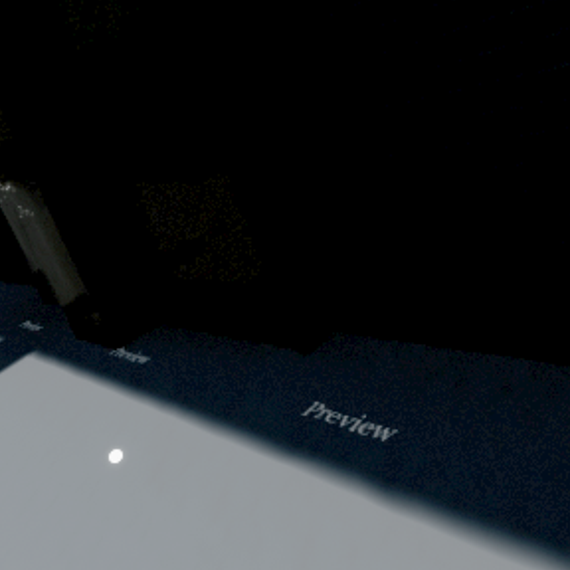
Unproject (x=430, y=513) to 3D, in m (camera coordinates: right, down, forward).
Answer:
(0.59, 0.98, 2.94)

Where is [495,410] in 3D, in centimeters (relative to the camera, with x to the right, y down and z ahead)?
(101, 61, 343)

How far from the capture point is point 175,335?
5.66 meters

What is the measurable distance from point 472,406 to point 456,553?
95 cm

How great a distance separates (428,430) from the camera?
3436mm

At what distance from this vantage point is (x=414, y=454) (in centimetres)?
330

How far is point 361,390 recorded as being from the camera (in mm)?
3975

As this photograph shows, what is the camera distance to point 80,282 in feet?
18.4

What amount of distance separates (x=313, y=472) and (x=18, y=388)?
3562 mm

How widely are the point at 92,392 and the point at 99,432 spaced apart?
699mm

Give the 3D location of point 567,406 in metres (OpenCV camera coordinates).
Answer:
(1.29, 0.56, 3.30)

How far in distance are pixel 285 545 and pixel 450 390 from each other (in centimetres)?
127

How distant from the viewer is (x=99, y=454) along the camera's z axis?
4210mm

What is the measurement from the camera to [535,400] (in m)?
3.41

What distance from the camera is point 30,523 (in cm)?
373

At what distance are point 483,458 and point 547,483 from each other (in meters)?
0.31

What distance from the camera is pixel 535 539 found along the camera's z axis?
2.68 m
